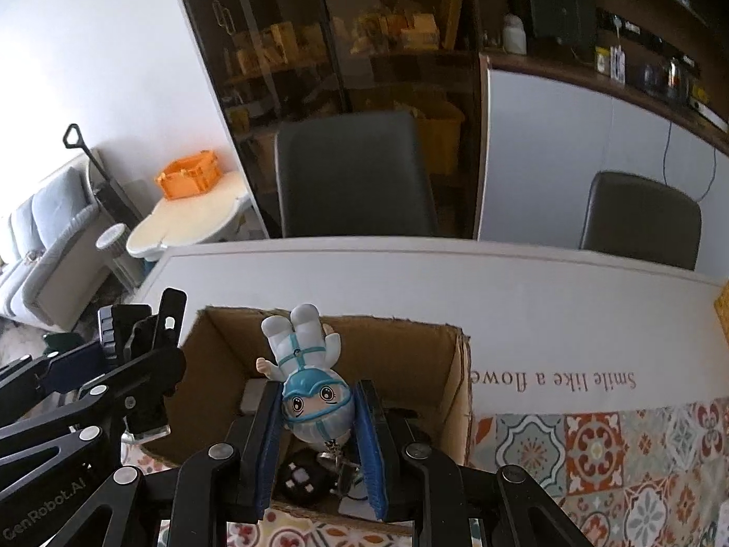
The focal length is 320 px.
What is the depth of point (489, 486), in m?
0.064
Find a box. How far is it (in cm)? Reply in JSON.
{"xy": [416, 365], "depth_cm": 26.8}
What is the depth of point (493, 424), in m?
0.303
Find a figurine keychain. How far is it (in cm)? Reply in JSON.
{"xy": [317, 401], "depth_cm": 10.4}
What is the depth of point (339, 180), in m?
0.768
